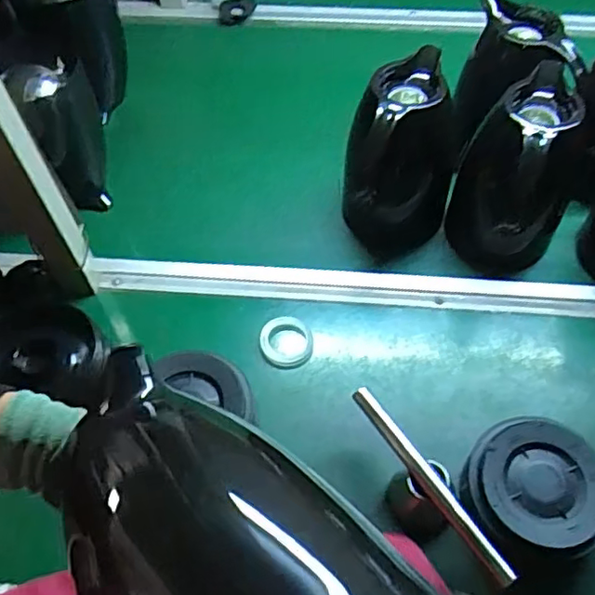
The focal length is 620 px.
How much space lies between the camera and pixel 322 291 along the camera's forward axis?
0.704m

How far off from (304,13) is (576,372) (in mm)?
669

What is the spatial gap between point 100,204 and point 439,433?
50.6 centimetres

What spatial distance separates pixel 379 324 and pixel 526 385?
163 millimetres

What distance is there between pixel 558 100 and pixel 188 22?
24.38 inches

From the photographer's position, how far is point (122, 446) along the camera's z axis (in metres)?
0.347

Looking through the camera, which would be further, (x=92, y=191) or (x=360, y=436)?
(x=92, y=191)

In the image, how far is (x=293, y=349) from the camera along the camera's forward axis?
664 millimetres

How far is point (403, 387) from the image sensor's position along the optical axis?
64.1cm

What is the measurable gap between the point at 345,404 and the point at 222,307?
0.588ft

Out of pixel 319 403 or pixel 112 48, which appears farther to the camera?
pixel 112 48

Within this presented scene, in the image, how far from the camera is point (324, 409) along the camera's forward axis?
633mm

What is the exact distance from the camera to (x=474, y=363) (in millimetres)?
654

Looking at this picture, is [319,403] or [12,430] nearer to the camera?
[12,430]

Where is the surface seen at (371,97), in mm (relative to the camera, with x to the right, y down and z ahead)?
(74, -200, 619)

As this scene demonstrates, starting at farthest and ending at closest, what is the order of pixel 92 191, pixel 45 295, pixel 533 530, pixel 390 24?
pixel 390 24 → pixel 92 191 → pixel 45 295 → pixel 533 530

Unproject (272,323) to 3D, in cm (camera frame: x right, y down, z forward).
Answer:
(-2.7, 2.8, 67.4)

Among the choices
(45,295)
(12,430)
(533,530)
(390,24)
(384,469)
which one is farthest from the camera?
(390,24)

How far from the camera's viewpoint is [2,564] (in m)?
0.572

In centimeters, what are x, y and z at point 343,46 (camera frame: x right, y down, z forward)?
(6.9, -37.6, 92.7)

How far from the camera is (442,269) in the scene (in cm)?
71.0

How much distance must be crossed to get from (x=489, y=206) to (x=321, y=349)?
24.5 cm

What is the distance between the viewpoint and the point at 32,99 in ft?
2.210
